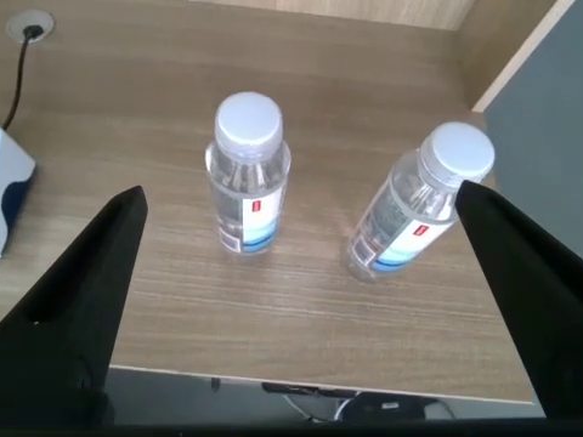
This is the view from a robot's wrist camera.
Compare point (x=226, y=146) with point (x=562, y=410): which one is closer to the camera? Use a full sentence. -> The nearer to the camera, of point (x=226, y=146) and point (x=562, y=410), is point (x=562, y=410).
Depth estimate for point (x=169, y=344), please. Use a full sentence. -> Relative to the camera, point (x=169, y=344) sits at a depth of 35.4 centimeters.
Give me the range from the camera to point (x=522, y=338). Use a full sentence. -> The image puts point (x=522, y=338) at a depth of 9.4 centimeters.
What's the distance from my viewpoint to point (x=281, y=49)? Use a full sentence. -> Point (x=281, y=49) sits 52.5 centimeters from the camera.
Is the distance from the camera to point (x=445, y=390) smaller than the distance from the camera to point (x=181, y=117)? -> yes
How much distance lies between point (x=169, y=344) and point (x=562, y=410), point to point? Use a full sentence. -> The actual distance between point (x=169, y=344) and point (x=562, y=410) is close to 32.8 centimeters.
